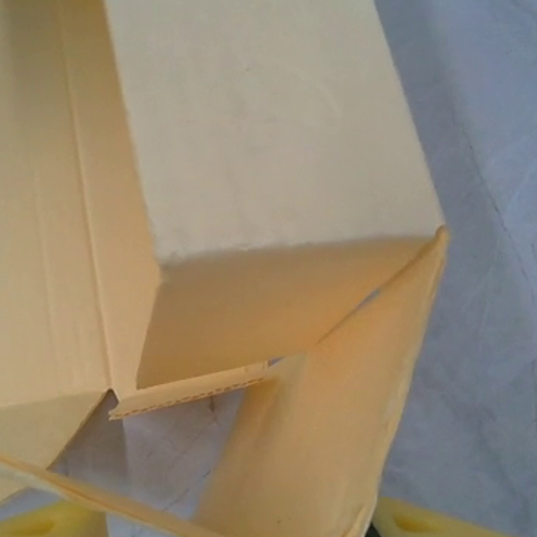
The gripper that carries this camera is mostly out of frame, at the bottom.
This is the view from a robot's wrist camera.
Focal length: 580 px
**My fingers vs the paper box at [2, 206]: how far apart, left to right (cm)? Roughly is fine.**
About 7 centimeters left, I think.

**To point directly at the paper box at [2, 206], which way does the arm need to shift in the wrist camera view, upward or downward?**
Camera frame says up.

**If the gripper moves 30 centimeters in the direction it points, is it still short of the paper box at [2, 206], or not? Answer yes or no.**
No

